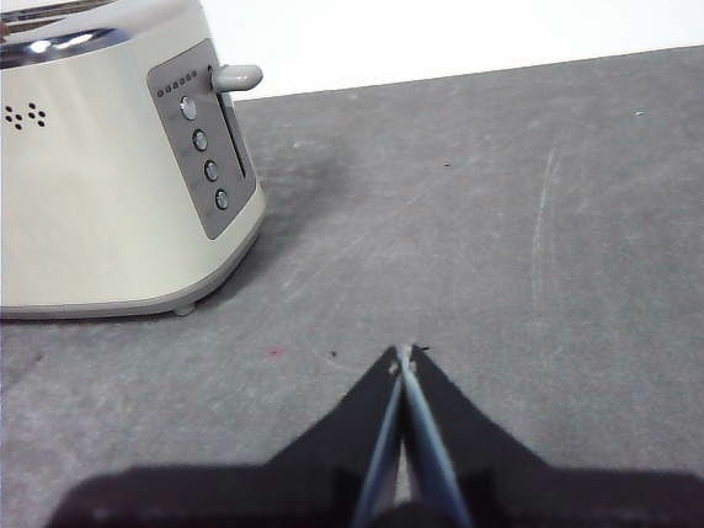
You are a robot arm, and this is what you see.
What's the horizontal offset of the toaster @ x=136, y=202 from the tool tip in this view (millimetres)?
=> Left 153 mm
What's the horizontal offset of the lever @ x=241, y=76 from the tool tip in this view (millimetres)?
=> Left 102 mm
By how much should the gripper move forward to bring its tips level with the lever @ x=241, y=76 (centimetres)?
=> 26 cm
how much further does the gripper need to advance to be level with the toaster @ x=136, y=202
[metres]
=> 0.20 m
